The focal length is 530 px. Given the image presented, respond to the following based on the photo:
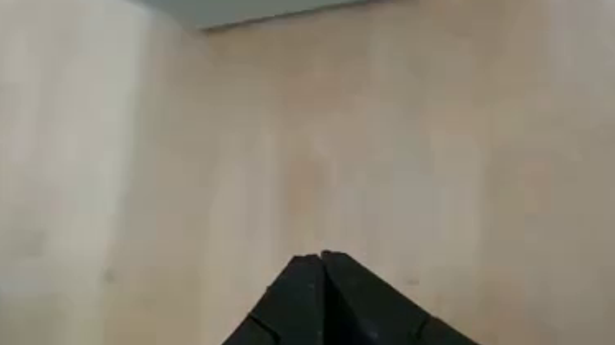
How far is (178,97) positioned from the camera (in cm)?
21.0

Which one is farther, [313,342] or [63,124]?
[63,124]

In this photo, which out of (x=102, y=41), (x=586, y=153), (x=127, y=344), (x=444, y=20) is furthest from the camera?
(x=102, y=41)

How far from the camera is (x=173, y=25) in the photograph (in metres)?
0.222

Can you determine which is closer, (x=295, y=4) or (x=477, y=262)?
(x=477, y=262)

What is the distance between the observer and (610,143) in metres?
0.136

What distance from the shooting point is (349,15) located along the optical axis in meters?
0.180

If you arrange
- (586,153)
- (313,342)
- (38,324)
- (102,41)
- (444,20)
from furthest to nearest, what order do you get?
1. (102,41)
2. (38,324)
3. (444,20)
4. (586,153)
5. (313,342)

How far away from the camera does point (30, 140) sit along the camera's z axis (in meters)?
0.252

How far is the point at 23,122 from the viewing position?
0.259 m

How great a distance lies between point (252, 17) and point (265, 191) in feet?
0.214

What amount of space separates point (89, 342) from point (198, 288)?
57mm

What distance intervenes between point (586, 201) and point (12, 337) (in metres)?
0.228

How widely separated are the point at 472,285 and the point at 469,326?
0.011 m

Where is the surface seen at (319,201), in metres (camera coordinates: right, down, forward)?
(0.003, 0.009, 0.169)

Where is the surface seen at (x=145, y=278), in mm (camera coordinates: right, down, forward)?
(-61, 40, 196)

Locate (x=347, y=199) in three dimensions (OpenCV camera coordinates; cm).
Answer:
(1.2, 0.8, 16.5)

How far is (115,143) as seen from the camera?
0.727 ft

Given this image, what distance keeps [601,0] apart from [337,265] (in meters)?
0.105

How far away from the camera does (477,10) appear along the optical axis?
160 mm

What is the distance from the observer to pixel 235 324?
0.569 feet

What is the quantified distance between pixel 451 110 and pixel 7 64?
24.3cm

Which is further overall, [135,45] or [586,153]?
[135,45]
